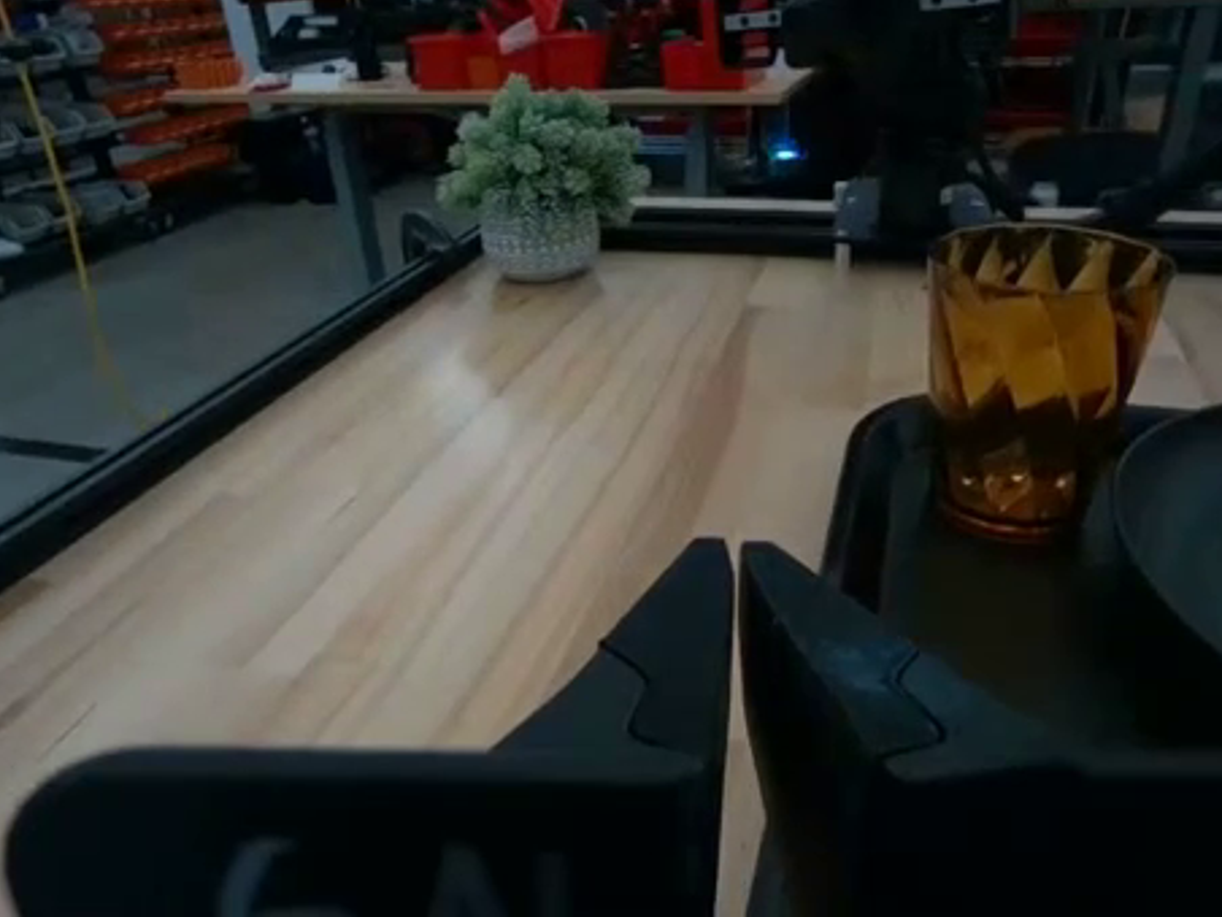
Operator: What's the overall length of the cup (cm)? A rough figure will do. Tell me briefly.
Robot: Roughly 13 cm at its longest.
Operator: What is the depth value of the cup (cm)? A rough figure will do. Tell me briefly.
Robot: The camera is 31 cm from the cup.
